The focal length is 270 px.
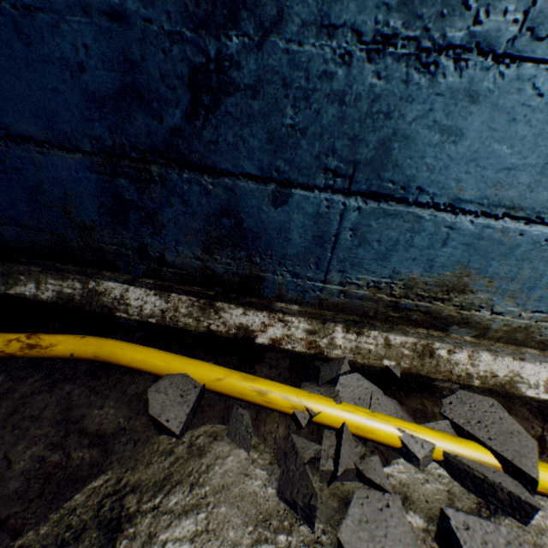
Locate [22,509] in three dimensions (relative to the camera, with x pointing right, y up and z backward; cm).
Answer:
(-58, -54, -63)

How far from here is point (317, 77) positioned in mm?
634

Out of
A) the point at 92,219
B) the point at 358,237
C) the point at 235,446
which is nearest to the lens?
the point at 235,446

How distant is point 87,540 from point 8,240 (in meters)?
1.08

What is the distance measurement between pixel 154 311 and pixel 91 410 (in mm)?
375

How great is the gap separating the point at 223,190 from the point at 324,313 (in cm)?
55

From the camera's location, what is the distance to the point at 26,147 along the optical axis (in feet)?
2.79

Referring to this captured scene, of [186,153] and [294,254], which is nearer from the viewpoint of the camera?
[186,153]

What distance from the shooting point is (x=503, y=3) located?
0.52 metres

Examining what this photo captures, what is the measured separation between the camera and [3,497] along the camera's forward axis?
2.10 ft

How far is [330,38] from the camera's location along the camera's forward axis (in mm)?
592

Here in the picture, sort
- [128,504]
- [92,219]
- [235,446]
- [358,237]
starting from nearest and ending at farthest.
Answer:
[128,504], [235,446], [358,237], [92,219]

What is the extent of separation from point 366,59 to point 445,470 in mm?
1067

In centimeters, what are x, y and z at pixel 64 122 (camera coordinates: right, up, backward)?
(-60, 43, -79)

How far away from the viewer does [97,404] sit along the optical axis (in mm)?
833

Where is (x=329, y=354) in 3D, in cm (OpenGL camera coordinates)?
(21, -30, -102)

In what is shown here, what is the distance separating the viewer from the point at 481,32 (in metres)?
0.55

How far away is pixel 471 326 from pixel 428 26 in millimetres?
877

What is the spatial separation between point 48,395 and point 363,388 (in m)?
0.99

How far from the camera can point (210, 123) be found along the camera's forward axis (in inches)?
28.6

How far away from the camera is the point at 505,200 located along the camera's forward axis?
2.35 feet

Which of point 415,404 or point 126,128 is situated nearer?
point 126,128
